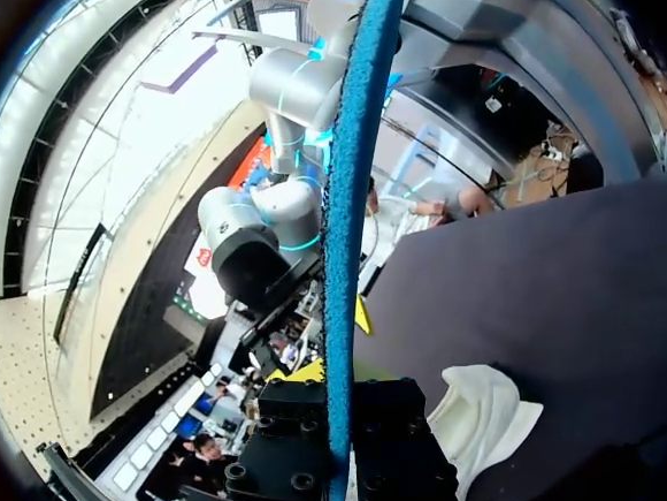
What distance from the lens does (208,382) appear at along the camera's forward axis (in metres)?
5.349

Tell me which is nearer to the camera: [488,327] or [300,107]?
[488,327]

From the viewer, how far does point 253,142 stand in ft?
19.103

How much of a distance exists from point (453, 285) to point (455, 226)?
20.9 centimetres

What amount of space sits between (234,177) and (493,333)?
6.547 metres

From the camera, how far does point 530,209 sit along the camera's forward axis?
32.9cm

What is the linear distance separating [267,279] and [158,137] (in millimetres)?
5463

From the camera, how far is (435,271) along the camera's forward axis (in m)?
0.592

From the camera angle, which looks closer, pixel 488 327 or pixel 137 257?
pixel 488 327

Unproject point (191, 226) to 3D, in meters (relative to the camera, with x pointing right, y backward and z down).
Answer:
(-3.585, -5.388, -0.644)

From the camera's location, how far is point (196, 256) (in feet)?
17.590

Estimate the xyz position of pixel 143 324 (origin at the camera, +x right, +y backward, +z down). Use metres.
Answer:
(-4.900, -4.606, 1.793)

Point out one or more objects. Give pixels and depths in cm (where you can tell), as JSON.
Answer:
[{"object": "insole", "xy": [351, 210]}, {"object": "shoe", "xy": [483, 423], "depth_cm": 14.1}]

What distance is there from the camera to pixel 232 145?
5.272 meters

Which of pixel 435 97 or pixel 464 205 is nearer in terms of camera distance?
pixel 464 205

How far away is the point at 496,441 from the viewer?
136 millimetres

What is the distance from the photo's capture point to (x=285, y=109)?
358mm

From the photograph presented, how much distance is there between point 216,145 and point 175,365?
19.336ft
